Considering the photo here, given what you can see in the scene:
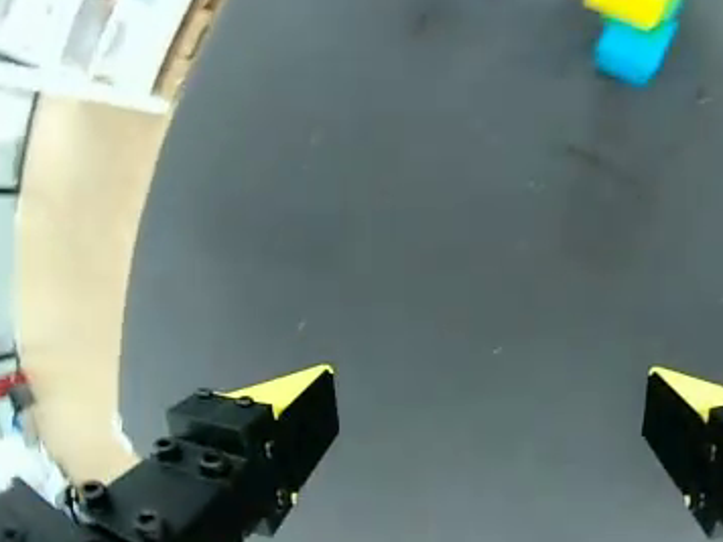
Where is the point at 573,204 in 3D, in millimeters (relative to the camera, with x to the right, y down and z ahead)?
(107, -33, 196)

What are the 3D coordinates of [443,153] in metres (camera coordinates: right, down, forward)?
(0.044, -0.064, 0.225)

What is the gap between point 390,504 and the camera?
276mm

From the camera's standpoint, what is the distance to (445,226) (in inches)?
9.04

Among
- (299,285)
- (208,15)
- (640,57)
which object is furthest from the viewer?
(208,15)

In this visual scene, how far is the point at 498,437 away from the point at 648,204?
159 mm

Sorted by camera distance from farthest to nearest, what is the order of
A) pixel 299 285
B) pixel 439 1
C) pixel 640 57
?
pixel 299 285 > pixel 439 1 > pixel 640 57

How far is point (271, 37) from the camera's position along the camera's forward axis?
0.892 ft

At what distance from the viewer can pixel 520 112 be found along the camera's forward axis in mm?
202

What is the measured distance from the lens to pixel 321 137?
25.9 centimetres

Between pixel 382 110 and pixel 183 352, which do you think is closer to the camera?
pixel 382 110

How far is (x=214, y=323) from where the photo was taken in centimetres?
32.5

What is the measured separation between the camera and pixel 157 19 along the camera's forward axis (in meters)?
1.115

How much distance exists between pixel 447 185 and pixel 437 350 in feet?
0.308

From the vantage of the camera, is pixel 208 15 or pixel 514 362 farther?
pixel 208 15

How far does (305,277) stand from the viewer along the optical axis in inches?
10.90

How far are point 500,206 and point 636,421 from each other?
5.76 inches

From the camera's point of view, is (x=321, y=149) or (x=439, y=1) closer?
(x=439, y=1)

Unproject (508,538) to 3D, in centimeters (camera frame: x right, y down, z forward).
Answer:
(8.4, 18.7, 23.9)

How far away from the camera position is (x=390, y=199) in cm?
24.3

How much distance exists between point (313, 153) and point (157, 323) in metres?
0.227

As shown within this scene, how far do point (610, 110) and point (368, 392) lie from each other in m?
0.220

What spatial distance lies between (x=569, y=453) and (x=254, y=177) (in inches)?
10.52
